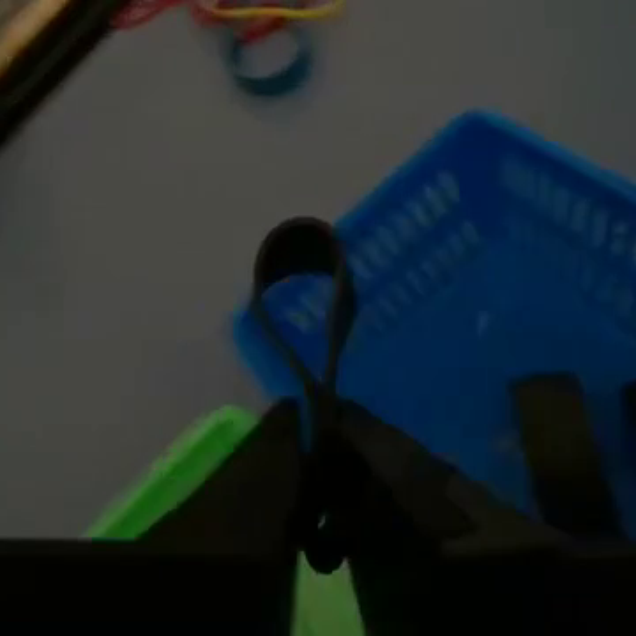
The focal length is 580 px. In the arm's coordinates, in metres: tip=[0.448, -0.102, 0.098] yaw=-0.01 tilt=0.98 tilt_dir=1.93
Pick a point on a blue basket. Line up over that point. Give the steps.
Blue basket: pixel (537, 271)
Going straight down, the gripper lands at: (451, 522)
Gap right in the image ≈ 0.045 m
Gap up in the image ≈ 0.082 m
Image right, in the arm's axes = (cos(yaw), sin(yaw)) = (cos(-0.01), sin(-0.01)) = (1.000, -0.010)
Image up, in the arm's axes = (-sin(yaw), cos(yaw)) = (0.010, 1.000)
Move = gap right × image right + gap up × image up = 0.045 × (1.000, -0.010) + 0.082 × (0.010, 1.000) = (0.046, 0.082) m
Target = tip + move = (0.448, -0.102) + (0.046, 0.082) = (0.494, -0.020) m
Distance to move = √(0.046² + 0.082²) = 0.094 m
Lined up before moving (within 0.02 m)? 0.094 ≥ 0.02, so no
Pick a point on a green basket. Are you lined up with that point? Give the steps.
Green basket: pixel (209, 442)
Going straight down, the gripper lands at: (451, 522)
Gap right in the image ≈ -0.061 m
Gap up in the image ≈ 0.020 m
Image right, in the arm's axes = (cos(yaw), sin(yaw)) = (cos(-0.01), sin(-0.01)) = (1.000, -0.010)
Image up, in the arm's axes = (-sin(yaw), cos(yaw)) = (0.010, 1.000)
Move = gap right × image right + gap up × image up = -0.061 × (1.000, -0.010) + 0.020 × (0.010, 1.000) = (-0.061, 0.021) m
Target = tip + move = (0.448, -0.102) + (-0.061, 0.021) = (0.387, -0.081) m
Distance to move = √((-0.061)² + 0.021²) = 0.065 m
Lined up (within 0.02 m)? 0.065 ≥ 0.02, so no
